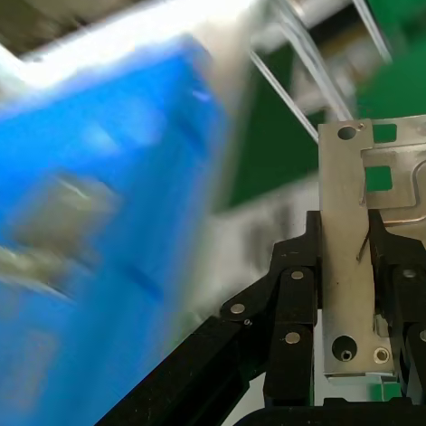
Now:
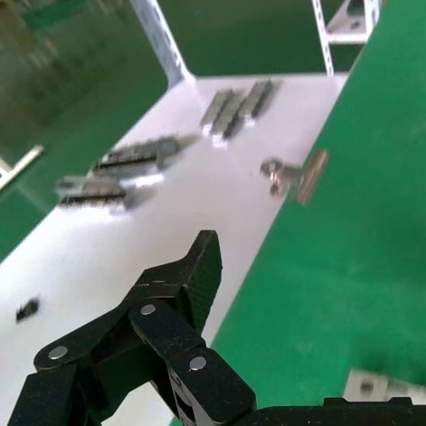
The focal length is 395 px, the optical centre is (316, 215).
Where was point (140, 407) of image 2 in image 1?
out of view
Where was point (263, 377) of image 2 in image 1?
out of view
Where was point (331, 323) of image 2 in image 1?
out of view
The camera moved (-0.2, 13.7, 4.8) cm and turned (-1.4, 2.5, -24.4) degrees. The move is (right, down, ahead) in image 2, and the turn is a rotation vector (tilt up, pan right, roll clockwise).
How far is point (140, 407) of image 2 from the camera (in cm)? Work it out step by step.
Same point in image 1: out of view, so can't triangulate
Estimated depth ~ 38.8 cm
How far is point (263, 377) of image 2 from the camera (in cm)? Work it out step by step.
Same point in image 1: out of view, so can't triangulate
Estimated depth ~ 26.5 cm
